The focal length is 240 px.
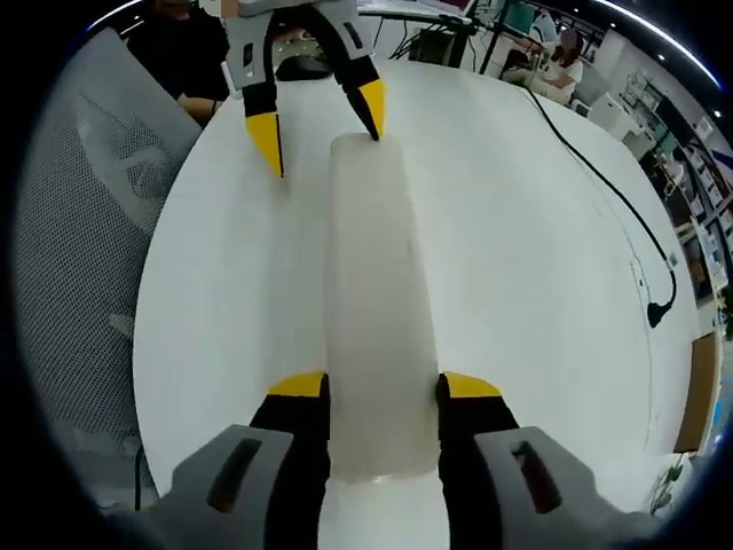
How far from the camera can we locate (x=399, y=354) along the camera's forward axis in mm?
118

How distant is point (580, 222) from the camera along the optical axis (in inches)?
8.24

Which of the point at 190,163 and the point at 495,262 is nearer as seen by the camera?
the point at 495,262

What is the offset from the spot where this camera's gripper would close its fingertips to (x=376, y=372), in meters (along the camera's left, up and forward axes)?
(0.012, 0.003, -0.014)

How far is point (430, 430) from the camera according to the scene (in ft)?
0.33

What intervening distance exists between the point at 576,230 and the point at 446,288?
18.9cm

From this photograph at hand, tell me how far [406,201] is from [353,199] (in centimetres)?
3.6

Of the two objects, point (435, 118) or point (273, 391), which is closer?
point (273, 391)

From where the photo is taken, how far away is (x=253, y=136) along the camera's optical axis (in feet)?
0.41

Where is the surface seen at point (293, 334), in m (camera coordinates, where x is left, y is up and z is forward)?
(0.054, -0.042, 0.143)

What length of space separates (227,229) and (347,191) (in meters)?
0.10

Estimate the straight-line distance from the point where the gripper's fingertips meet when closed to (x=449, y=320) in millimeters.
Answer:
49

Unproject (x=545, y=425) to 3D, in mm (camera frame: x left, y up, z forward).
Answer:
(-130, -123, 124)

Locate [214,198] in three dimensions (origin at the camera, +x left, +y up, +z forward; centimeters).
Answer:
(15.2, 6.4, 18.1)

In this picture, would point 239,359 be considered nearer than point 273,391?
No

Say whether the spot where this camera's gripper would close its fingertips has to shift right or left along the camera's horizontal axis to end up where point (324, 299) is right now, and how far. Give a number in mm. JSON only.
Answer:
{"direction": "left", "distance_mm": 46}

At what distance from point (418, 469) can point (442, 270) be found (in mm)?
130

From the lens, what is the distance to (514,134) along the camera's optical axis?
0.866 ft

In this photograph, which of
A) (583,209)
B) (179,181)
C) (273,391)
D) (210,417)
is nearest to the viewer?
(273,391)

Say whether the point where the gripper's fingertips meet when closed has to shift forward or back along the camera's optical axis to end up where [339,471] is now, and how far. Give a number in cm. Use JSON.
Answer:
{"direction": "back", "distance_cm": 4.0}

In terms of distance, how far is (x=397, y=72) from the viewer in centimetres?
31.3

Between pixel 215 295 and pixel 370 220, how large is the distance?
12.3 cm

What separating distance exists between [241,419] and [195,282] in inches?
4.23

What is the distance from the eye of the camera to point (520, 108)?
31.5cm

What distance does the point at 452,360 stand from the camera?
144mm

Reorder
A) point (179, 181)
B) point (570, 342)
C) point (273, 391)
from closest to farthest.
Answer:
point (273, 391) < point (570, 342) < point (179, 181)

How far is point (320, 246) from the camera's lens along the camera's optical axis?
0.17 metres
